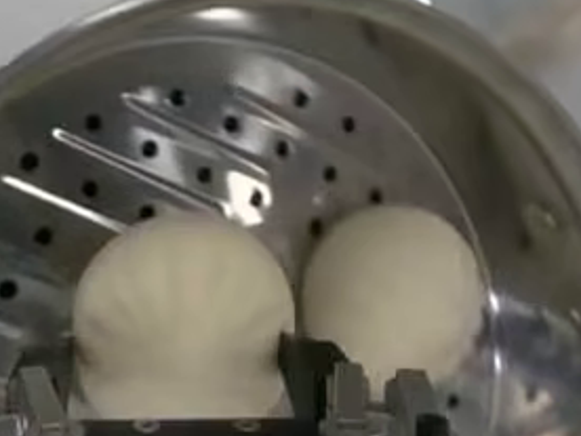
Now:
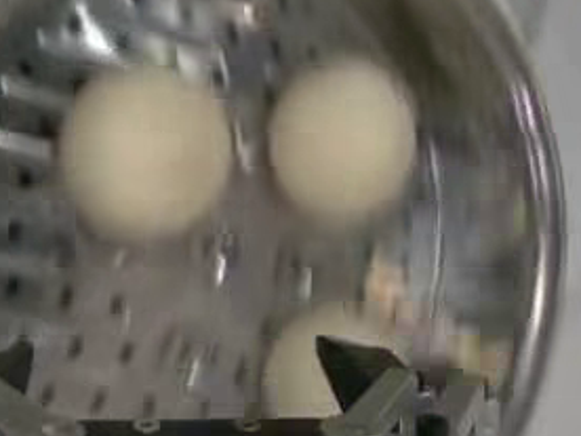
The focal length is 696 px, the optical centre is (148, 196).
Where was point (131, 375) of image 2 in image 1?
out of view
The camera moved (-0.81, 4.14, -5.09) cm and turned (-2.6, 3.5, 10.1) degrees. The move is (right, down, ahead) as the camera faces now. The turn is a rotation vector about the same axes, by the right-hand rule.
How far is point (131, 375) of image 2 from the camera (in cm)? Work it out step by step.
In image 1: out of view, so can't triangulate
Depth ≈ 32.4 cm
